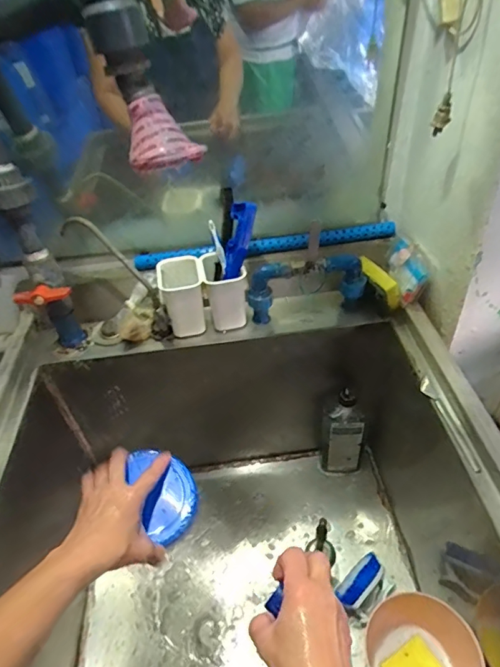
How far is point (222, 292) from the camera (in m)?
0.755
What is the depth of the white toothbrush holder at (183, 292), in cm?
78.0
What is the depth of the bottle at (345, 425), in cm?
92.1
